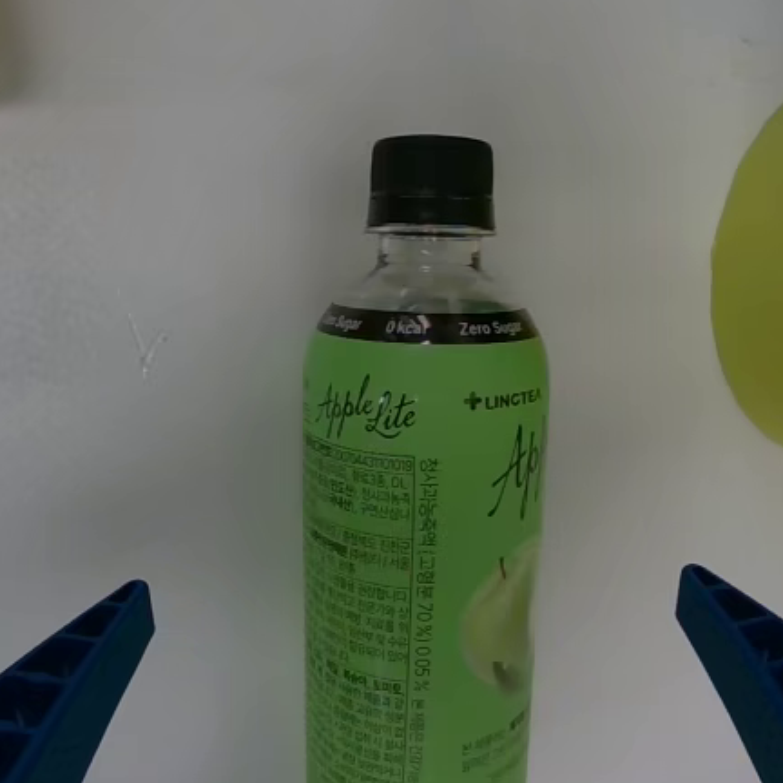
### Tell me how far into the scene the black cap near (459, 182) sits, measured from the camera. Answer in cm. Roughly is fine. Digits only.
17

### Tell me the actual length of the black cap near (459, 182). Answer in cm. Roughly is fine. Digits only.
3

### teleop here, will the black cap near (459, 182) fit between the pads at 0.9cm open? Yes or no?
no

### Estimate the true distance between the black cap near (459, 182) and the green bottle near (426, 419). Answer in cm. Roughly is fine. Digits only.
6

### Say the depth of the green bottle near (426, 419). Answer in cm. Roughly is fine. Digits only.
16

